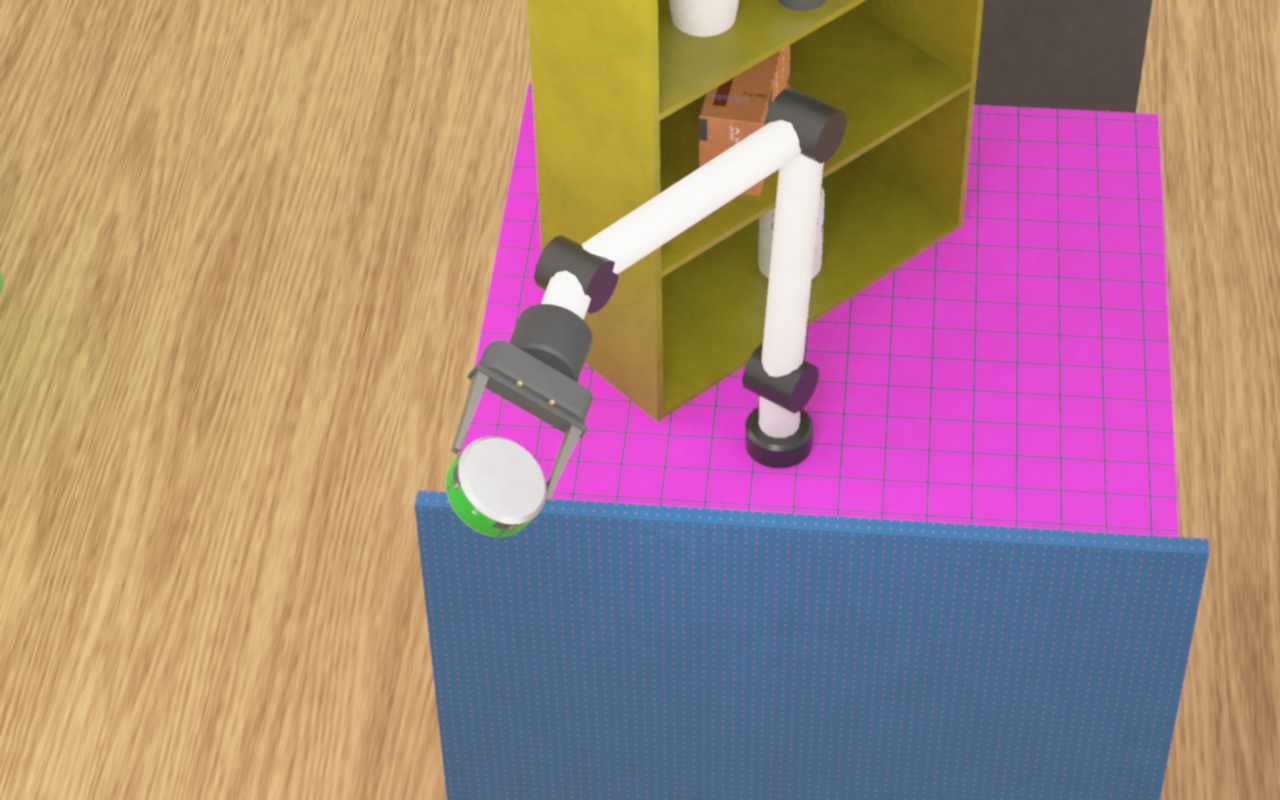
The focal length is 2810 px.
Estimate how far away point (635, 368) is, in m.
2.96
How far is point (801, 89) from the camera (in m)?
3.02
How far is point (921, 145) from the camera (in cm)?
315.3
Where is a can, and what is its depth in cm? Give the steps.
Position in the image: (496, 486)
Opposite edges: (461, 452), (529, 520)
Size in the image = sqrt((529 - 461)^2 + (520 - 452)^2) = 96 px
Real size: about 8.3 cm
Depth = focal length * real size / size in the image = 2810 * 8.3 / 96 = 242.9 cm
